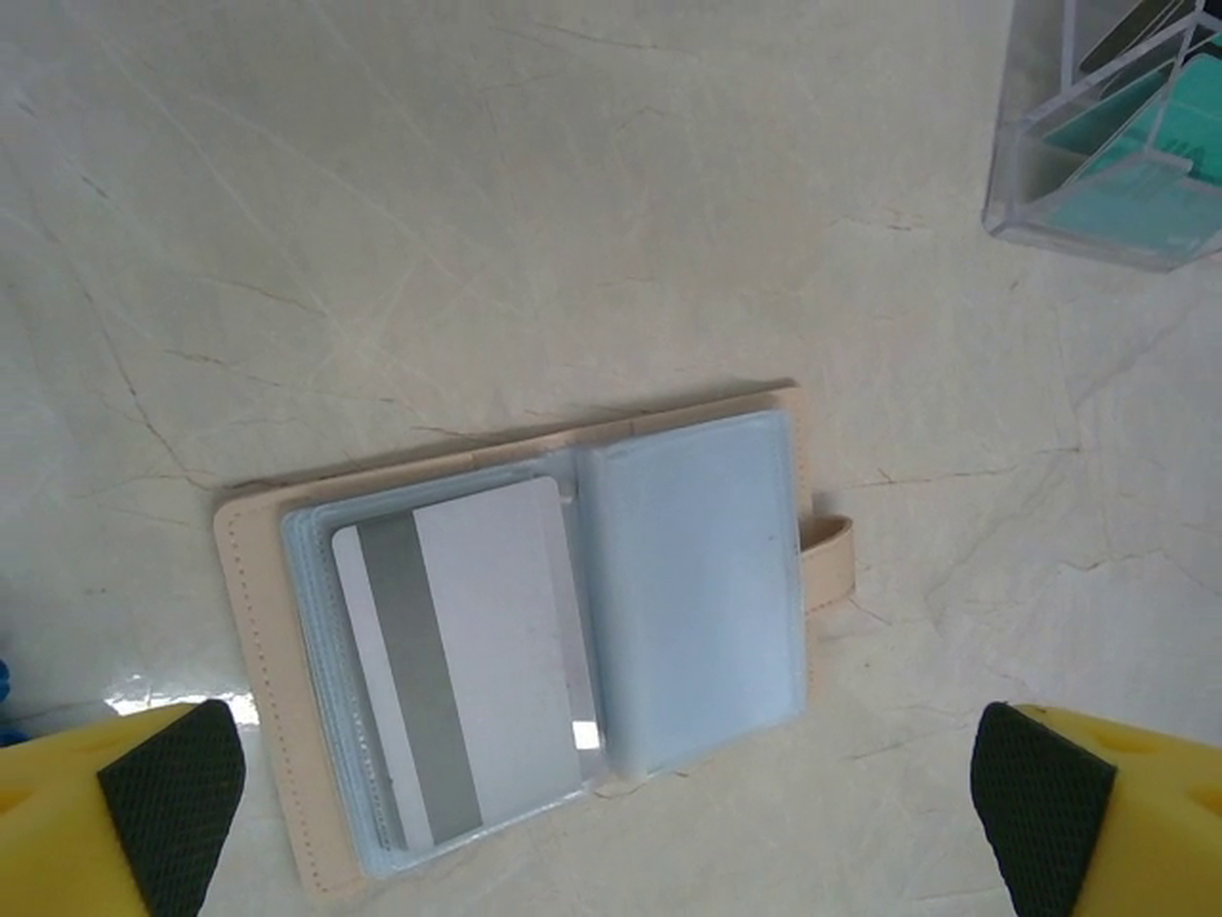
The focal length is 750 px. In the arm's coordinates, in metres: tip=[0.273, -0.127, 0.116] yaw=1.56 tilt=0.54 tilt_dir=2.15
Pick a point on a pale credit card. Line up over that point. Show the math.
Pale credit card: at (480, 652)
Spot straight below the gripper: (422, 554)
Offset right in the picture ≈ 0.012 m
Offset up in the picture ≈ -0.026 m
Picture right, in the arm's axes = (cos(yaw), sin(yaw)) = (cos(1.56), sin(1.56)) = (0.011, 1.000)
Picture up, in the arm's axes = (-sin(yaw), cos(yaw)) = (-1.000, 0.011)
Move = offset right * picture right + offset up * picture up = 0.012 * (0.011, 1.000) + (-0.026) * (-1.000, 0.011) = (0.026, 0.012) m
New position = tip + move = (0.273, -0.127) + (0.026, 0.012) = (0.299, -0.115) m
Length of the move = sqrt(0.026^2 + 0.012^2) = 0.029 m
Lined up already (within 0.02 m)? 0.029 >= 0.02, so no
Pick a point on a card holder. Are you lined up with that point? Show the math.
Card holder: at (258, 633)
Spot straight below the gripper: (422, 554)
Offset right in the picture ≈ -0.037 m
Offset up in the picture ≈ -0.016 m
Picture right, in the arm's axes = (cos(yaw), sin(yaw)) = (cos(1.56), sin(1.56)) = (0.011, 1.000)
Picture up, in the arm's axes = (-sin(yaw), cos(yaw)) = (-1.000, 0.011)
Move = offset right * picture right + offset up * picture up = -0.037 * (0.011, 1.000) + (-0.016) * (-1.000, 0.011) = (0.016, -0.037) m
New position = tip + move = (0.273, -0.127) + (0.016, -0.037) = (0.289, -0.164) m
Length of the move = sqrt(0.016^2 + (-0.037)^2) = 0.040 m
Lined up (within 0.02 m)? 0.040 >= 0.02, so no
